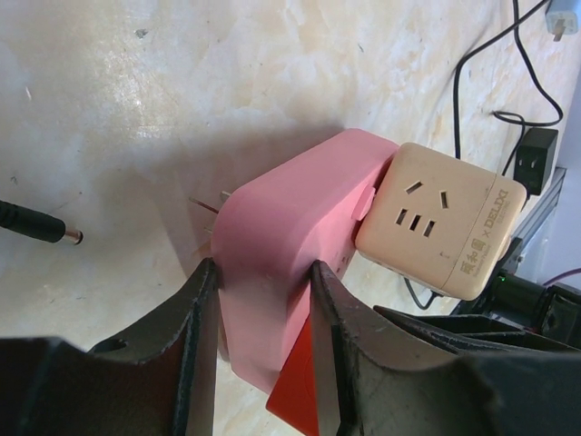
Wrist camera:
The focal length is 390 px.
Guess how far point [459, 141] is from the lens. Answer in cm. 35.8cm
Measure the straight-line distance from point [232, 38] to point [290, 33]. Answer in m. 0.034m
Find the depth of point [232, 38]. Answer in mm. 158mm
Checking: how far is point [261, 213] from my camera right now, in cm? 12.9cm
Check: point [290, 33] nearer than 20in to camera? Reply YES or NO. YES
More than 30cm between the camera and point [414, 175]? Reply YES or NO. NO
